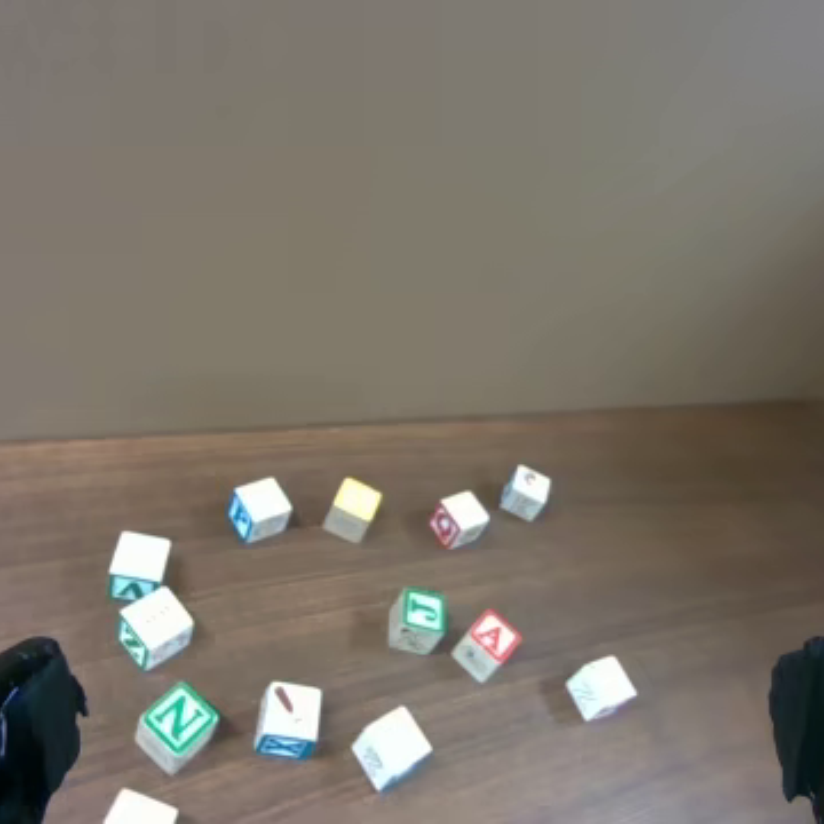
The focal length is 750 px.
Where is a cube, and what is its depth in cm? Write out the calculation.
Location: (392, 747)
Endpoints: (361, 767), (420, 731)
Size in the image = √((420 - 361)² + (767 - 731)²) = 69 px
Actual size ≈ 3.9 cm
Depth = focal length × actual size / size in the image = 750 × 3.9 / 69 = 42.4 cm
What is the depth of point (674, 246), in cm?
61.9
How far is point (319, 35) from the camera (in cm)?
37.6
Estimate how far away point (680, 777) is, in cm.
50.7
